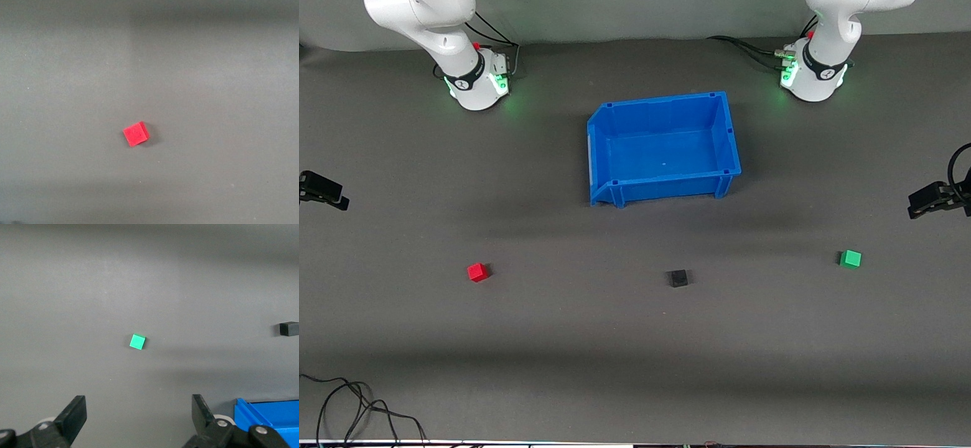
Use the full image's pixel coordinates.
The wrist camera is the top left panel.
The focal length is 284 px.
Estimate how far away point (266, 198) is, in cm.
57.2
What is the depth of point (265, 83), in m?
0.544
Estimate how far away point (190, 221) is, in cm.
58.3
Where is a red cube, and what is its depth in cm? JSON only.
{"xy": [136, 133], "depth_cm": 55.3}
